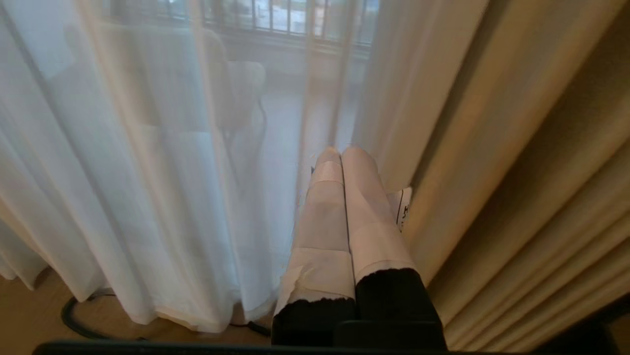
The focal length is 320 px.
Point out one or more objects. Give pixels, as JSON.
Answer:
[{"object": "sheer", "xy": [147, 172]}, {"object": "dark cable", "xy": [73, 321]}, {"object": "white label", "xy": [404, 212]}, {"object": "thick drape", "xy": [516, 148]}]

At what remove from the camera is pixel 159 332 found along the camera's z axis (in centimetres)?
106.9
